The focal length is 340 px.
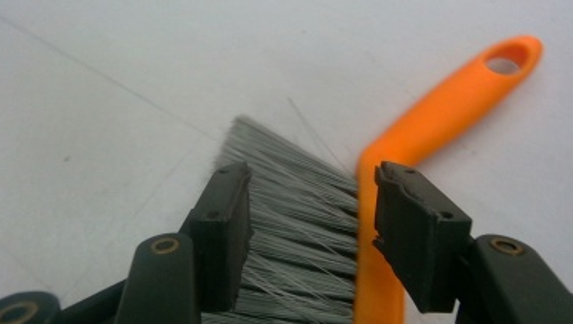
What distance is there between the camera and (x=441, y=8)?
199 millimetres

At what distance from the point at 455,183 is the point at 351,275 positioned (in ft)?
0.219

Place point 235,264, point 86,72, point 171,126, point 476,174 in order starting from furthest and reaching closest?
point 86,72
point 171,126
point 476,174
point 235,264

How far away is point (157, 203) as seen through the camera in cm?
15.0

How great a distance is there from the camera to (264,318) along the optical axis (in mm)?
109

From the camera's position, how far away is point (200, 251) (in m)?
0.072

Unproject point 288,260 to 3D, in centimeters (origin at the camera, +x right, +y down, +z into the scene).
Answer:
(0.1, 3.8, 12.7)

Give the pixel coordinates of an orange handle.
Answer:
(449,102)

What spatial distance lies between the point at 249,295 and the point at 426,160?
98 millimetres

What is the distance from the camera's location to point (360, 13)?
20.1 centimetres

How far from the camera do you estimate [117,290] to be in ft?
0.205

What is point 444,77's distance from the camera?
0.175 metres

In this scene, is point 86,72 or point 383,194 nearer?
point 383,194

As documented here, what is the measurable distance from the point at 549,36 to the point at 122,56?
240mm

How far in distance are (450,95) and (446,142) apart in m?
0.021

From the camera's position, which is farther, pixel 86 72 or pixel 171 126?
pixel 86 72

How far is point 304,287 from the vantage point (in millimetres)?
126

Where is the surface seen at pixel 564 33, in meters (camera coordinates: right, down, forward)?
(0.152, -0.071, 0.184)
